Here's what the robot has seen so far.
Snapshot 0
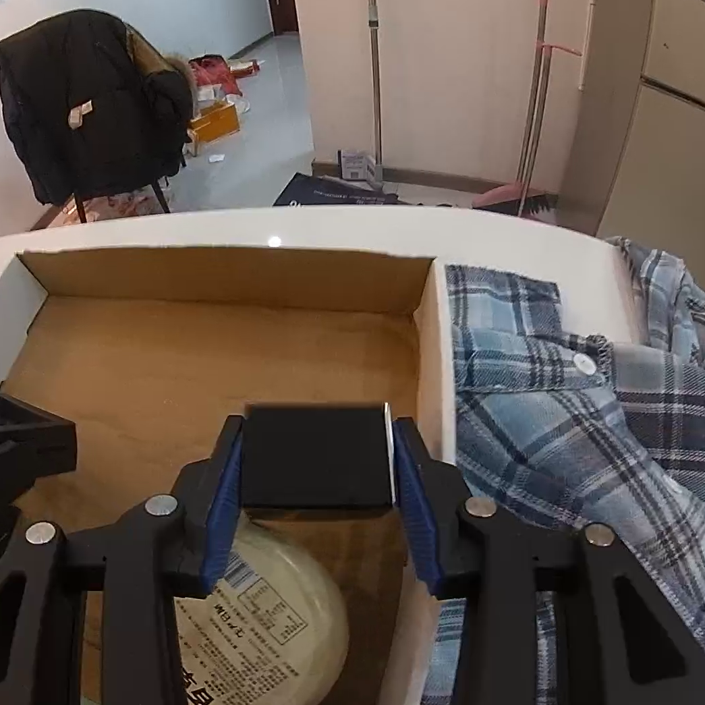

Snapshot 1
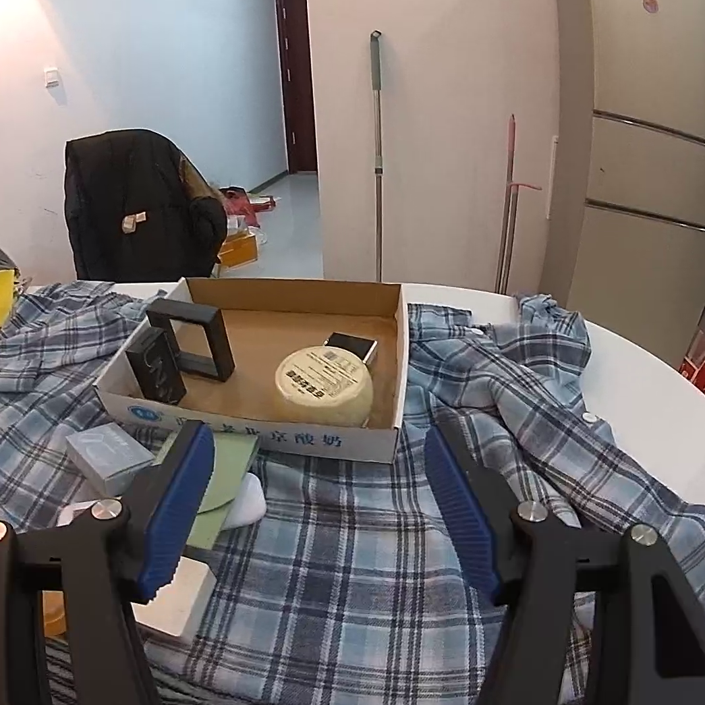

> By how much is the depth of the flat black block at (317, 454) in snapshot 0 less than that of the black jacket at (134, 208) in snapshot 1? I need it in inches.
50.6 inches
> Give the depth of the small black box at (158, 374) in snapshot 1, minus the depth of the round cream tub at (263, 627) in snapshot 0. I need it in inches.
8.9 inches
